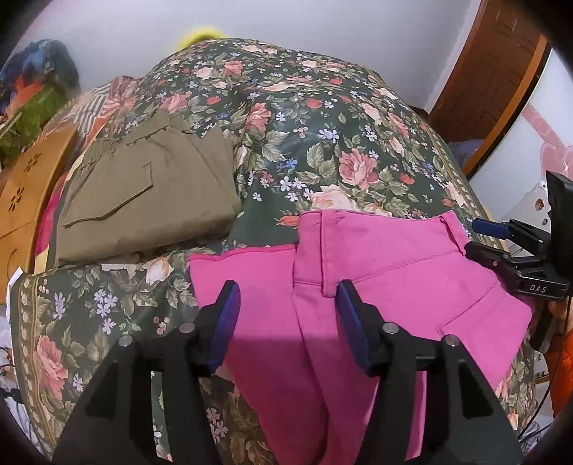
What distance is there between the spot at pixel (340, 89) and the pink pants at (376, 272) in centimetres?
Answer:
32.4 cm
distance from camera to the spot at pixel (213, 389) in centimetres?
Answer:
11.5 cm
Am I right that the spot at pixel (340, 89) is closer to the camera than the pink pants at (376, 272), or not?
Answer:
No
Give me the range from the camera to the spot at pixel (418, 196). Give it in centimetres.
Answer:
26.3 cm
